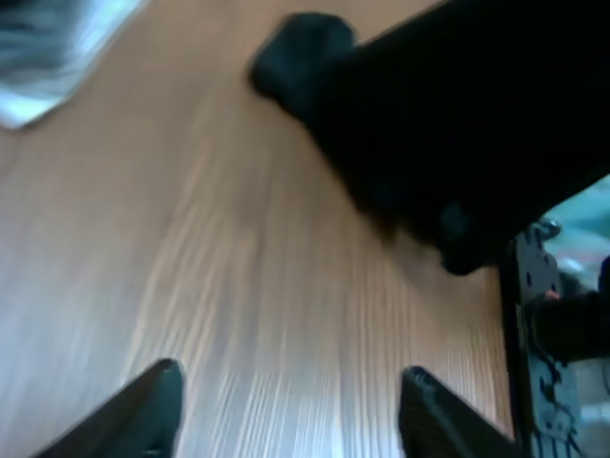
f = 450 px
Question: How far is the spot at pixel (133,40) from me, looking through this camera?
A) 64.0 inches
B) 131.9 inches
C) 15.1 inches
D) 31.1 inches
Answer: C

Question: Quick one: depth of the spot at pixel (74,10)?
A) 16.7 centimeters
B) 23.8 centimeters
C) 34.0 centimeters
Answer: C

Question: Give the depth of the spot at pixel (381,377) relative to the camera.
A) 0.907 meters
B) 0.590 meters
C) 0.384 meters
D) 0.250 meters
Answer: C

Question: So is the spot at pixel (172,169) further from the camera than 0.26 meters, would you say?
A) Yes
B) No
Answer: A

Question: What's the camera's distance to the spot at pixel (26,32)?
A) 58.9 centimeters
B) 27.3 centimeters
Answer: B

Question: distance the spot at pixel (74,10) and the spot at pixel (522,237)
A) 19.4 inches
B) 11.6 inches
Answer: A

